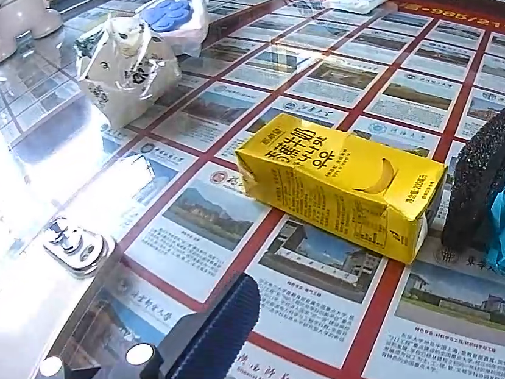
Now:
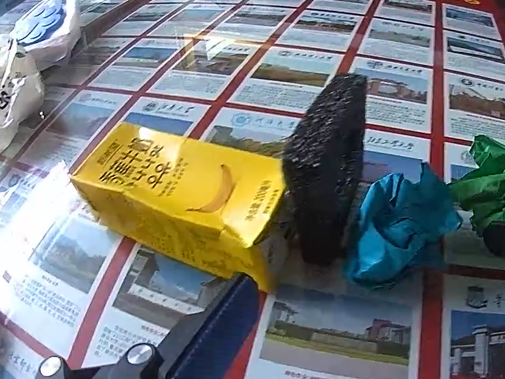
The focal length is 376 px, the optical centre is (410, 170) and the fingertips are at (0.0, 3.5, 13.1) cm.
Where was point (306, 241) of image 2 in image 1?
[448, 228]
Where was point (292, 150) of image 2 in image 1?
[466, 153]
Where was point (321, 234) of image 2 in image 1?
[464, 223]
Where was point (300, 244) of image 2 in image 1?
[442, 229]
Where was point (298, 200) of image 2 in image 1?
[459, 192]
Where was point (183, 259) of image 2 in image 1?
[335, 231]
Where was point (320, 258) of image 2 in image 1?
[453, 244]
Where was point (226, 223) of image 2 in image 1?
[390, 202]
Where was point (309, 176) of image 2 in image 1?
[476, 175]
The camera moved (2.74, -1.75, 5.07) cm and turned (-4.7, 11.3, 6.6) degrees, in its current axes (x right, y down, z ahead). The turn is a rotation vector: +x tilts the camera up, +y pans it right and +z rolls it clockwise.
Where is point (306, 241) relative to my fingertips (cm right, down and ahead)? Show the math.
Same point in image 1: (448, 228)
Lens distortion: small
Corrected for the turn = (448, 228) rotated by (4.7, -11.3, -6.6) degrees = (378, 196)
Parallax in x = 378 - 306 = 72 px
Pixels from centre = 378 - 410 = -32 px
Depth = (focal length * move right - pixels from centre * move ahead) / parallax = (376 * 2.74 - (-32) * 5.07) / 72 = (1030.24 - (-162.24)) / 72 = 1192.48 / 72 = 16.6 cm
Right of the camera: about -4.8 cm
Down from the camera: about 3.3 cm
Offset = (right, down, depth) - fingertips = (-4.8, 3.3, 16.6) - (0.0, 3.5, 13.1) = (-4.8, -0.2, 3.5) cm
Is that point where the fingertips would close? no
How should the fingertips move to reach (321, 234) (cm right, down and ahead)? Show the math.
Same point in image 1: (464, 223)
Lens distortion: small
Corrected for the turn = (464, 223) rotated by (4.7, -11.3, -6.6) degrees = (393, 189)
Parallax in x = 393 - 321 = 72 px
Pixels from centre = 393 - 410 = -17 px
Depth = (focal length * move right - pixels from centre * move ahead) / parallax = (376 * 2.74 - (-17) * 5.07) / 72 = (1030.24 - (-86.19)) / 72 = 1116.43 / 72 = 15.5 cm
Right of the camera = (x - centre x) * depth / focal length = (321 - 410) * 15.5 / 376 = -3.7 cm
Down from the camera = (y - centre y) * depth / focal length = (234 - 170) * 15.5 / 376 = 2.6 cm
Offset = (right, down, depth) - fingertips = (-3.7, 2.6, 15.5) - (0.0, 3.5, 13.1) = (-3.7, -0.9, 2.4) cm
Is that point where the fingertips would close? no
